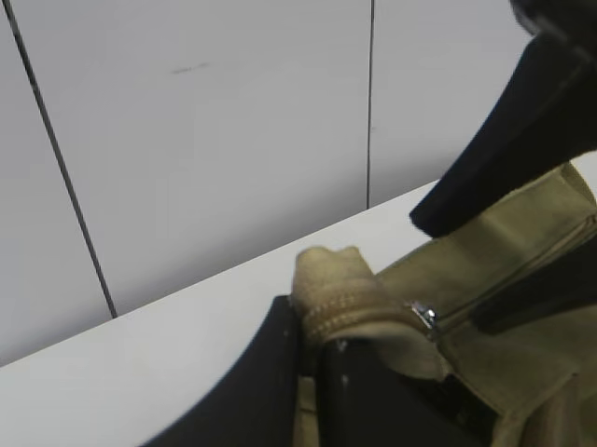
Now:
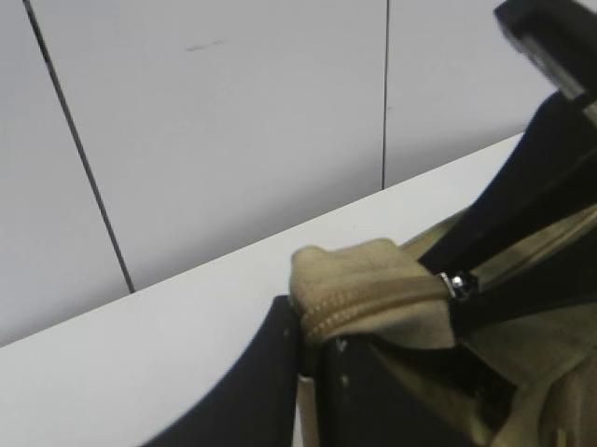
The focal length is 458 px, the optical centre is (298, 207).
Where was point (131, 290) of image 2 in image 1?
[114, 315]
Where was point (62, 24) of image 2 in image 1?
[48, 48]
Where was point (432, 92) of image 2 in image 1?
[414, 113]
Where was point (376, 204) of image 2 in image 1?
[362, 223]
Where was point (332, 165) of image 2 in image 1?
[318, 185]
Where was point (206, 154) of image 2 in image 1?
[192, 175]
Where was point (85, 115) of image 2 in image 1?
[69, 137]
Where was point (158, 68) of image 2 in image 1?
[143, 91]
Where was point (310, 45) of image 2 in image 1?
[294, 68]
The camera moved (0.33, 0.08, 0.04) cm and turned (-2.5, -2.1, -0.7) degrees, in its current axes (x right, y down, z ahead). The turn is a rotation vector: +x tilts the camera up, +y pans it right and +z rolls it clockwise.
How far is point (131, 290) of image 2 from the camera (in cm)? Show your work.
In image 1: (114, 315)
Lens distortion: small
With the camera's turn undone = (114, 315) rotated by (2.5, 2.1, 0.7) degrees = (134, 291)
Shift in x = 134 - 131 = 3 px, too small to triangulate
Depth ~ 50.3 cm
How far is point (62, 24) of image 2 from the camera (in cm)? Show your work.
In image 1: (48, 48)
Lens distortion: small
With the camera's turn undone = (48, 48) rotated by (2.5, 2.1, 0.7) degrees = (68, 26)
Shift in x = 68 - 62 = 6 px, too small to triangulate
Depth ~ 36.5 cm
